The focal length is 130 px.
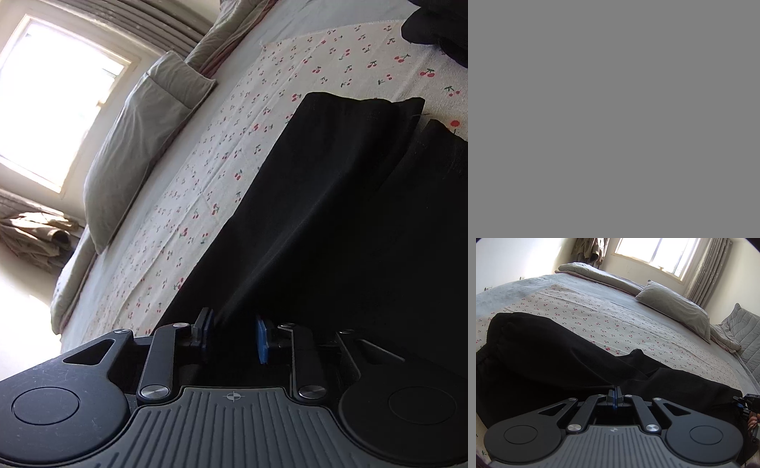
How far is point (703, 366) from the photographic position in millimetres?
465

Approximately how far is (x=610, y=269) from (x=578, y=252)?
0.707 m

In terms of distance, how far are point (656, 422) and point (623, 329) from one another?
1.307 feet

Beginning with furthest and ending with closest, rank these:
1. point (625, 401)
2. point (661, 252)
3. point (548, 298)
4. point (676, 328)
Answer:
point (661, 252) → point (676, 328) → point (548, 298) → point (625, 401)

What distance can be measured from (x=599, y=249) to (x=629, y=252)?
58.5 cm

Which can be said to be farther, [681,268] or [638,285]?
[681,268]

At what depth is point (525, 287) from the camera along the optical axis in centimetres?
44.7

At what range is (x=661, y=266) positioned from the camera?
1.939 metres

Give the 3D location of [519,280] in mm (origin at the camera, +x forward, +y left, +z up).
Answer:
(497, 525, 442)

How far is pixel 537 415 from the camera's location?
0.065 metres

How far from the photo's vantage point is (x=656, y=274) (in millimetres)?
1984

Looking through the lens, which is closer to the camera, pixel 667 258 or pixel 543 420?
pixel 543 420

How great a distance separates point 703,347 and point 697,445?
0.856 meters

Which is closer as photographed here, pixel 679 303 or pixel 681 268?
pixel 679 303

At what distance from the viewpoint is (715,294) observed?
68.91 inches

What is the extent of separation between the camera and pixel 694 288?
185.8cm

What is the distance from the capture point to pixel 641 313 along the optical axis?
0.663 meters

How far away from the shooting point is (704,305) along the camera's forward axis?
203.6 centimetres

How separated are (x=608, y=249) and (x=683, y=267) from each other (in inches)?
57.46

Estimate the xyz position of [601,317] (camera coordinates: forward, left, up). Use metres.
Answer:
(0.451, 0.042, 0.149)

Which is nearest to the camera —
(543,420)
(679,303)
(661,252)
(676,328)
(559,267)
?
(543,420)

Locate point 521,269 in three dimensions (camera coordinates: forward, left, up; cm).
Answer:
(95.7, 105.3, 102.5)

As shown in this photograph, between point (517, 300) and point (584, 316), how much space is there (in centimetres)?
27.7
